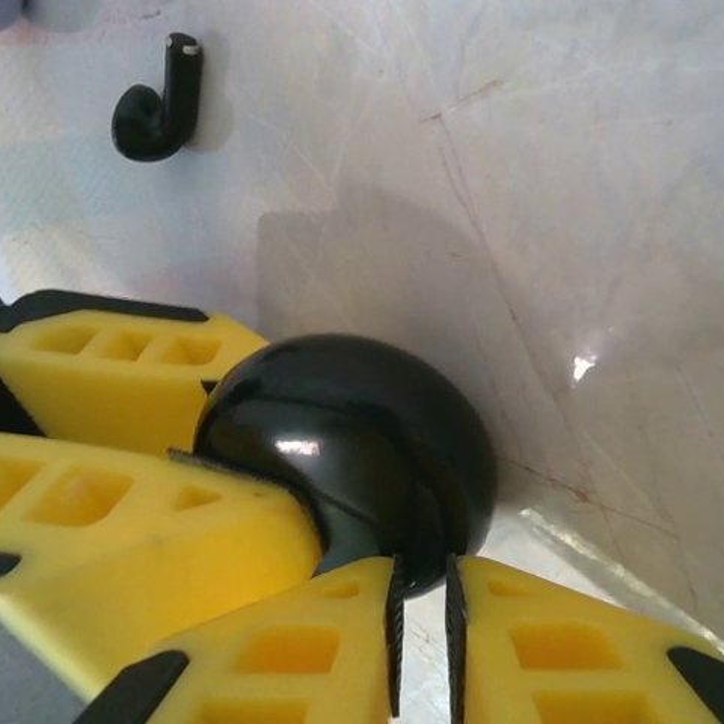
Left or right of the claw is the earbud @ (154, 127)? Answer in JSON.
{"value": "left"}

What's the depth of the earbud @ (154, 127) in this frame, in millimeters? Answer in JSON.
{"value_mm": 124}

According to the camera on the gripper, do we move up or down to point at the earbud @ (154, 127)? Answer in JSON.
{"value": "up"}

